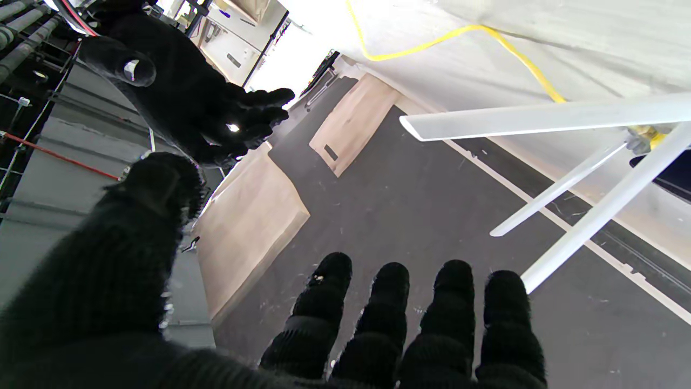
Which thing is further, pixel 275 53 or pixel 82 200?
pixel 82 200

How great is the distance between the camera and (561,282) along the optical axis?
0.511 meters

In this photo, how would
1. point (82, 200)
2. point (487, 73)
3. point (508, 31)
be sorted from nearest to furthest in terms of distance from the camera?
point (508, 31), point (487, 73), point (82, 200)

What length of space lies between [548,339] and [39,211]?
4476 millimetres

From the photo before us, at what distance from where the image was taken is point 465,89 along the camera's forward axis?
48.2 centimetres

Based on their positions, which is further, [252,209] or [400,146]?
[252,209]

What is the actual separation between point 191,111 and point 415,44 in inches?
13.41

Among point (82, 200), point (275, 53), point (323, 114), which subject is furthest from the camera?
point (82, 200)

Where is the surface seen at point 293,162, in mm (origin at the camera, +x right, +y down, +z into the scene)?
(-183, -125, 1070)

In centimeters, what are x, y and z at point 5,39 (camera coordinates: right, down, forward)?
(-422.6, -195.6, 355.0)

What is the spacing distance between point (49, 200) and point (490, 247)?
4475 mm

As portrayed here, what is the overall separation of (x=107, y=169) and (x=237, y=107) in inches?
183.88

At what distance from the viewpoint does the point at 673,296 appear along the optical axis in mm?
427

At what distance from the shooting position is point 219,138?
0.983 ft

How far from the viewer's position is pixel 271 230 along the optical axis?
3.224ft

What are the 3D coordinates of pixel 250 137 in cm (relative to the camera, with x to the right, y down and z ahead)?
(-9.5, -6.0, 29.9)

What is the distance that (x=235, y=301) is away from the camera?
40.72 inches

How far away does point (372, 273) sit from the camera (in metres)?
0.743

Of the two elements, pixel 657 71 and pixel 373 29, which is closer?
pixel 657 71

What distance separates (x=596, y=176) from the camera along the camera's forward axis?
0.426 metres

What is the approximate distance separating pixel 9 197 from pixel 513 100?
14.996ft

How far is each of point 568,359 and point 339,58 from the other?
1081 mm

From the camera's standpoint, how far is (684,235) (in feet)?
1.270
